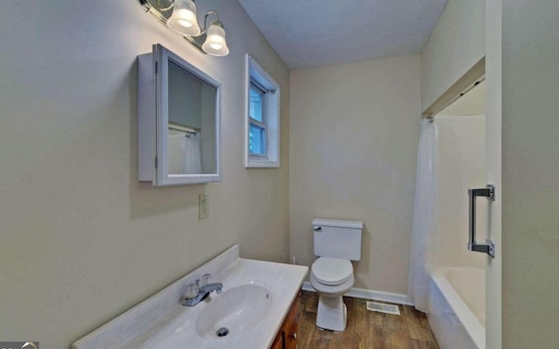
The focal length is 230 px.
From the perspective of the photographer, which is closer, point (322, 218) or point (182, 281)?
point (182, 281)

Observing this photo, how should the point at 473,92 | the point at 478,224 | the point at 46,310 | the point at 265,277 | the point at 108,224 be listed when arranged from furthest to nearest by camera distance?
the point at 478,224, the point at 473,92, the point at 265,277, the point at 108,224, the point at 46,310

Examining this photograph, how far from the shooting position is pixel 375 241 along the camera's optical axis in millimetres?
2428

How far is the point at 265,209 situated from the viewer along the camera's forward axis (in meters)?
2.05

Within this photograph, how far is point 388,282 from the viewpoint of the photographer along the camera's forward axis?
240cm

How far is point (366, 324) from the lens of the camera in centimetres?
204

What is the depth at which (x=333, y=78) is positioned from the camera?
2.52 meters

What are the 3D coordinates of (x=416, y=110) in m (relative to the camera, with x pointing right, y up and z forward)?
(1.38, 0.64, 2.26)

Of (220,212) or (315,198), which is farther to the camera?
(315,198)

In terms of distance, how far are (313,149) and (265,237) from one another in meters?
1.12

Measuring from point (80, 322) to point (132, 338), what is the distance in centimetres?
18

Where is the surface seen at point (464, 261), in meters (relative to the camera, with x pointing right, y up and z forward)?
(1.75, -0.82, 2.15)

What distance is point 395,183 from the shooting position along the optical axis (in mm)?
2351

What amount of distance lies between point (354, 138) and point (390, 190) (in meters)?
0.66

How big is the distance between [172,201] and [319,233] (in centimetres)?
172

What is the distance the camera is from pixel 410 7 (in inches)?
62.5

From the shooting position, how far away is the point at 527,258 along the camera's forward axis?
32.4 inches

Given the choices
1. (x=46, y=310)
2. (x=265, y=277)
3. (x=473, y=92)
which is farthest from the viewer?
(x=473, y=92)

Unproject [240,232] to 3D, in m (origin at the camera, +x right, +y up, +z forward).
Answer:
(-0.26, -0.40, 1.63)

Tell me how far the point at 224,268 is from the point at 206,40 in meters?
1.20

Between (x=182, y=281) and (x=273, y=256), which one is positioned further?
(x=273, y=256)

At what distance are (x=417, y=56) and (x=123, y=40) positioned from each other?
8.17ft

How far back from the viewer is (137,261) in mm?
894
